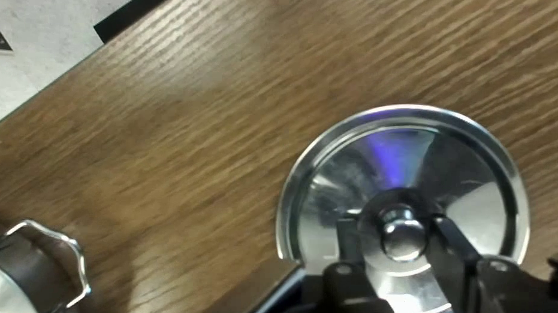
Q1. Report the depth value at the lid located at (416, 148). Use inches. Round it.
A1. Approximately 6 in.

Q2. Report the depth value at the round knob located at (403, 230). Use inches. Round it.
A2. Approximately 6 in.

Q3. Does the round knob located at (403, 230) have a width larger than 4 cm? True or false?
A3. false

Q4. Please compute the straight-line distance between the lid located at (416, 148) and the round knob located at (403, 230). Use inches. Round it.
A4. Roughly 1 in in a straight line.

